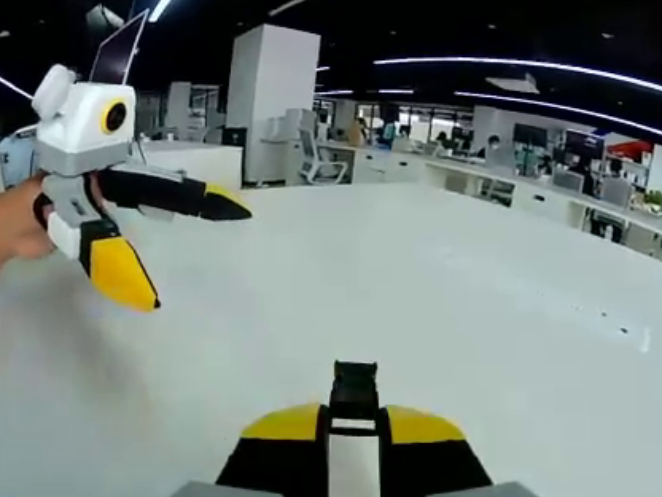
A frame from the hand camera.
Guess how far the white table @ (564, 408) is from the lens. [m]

About 0.15 meters.

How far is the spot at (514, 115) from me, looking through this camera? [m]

About 4.35 meters.

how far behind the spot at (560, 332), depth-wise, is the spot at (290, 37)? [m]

About 4.14 meters.

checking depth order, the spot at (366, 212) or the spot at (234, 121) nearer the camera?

The spot at (366, 212).

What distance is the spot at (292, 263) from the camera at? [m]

About 0.34 meters.

